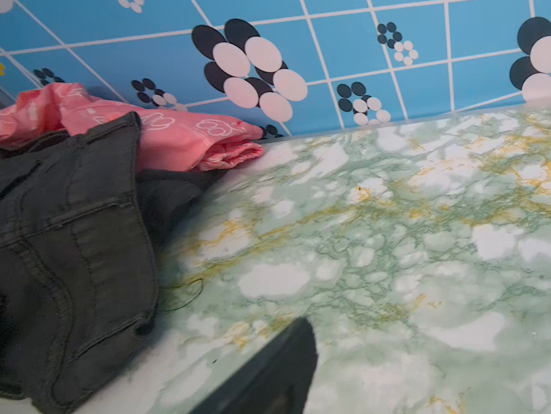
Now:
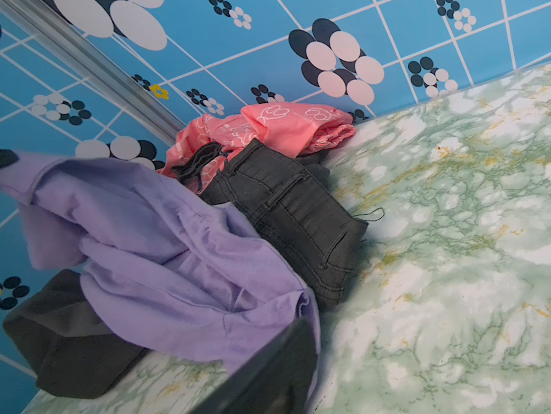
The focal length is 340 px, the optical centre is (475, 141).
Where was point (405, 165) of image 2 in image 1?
[317, 204]
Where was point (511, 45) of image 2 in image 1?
[452, 87]
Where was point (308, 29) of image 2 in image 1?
[219, 27]
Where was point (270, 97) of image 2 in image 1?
[158, 95]
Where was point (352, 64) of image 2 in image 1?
[270, 75]
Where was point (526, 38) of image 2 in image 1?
[468, 82]
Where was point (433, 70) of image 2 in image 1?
[365, 97]
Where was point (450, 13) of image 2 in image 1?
[390, 43]
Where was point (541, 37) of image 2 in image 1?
[482, 84]
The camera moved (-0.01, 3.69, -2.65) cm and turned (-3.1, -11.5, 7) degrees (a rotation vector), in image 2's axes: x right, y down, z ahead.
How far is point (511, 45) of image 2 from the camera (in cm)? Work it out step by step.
Same point in image 1: (452, 87)
Lens distortion: small, but non-square pixels can throw off triangulation
Estimated depth ~ 57.3 cm
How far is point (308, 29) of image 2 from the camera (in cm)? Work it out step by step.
Same point in image 1: (219, 27)
Lens distortion: small, but non-square pixels can throw off triangulation
Estimated depth ~ 59.8 cm
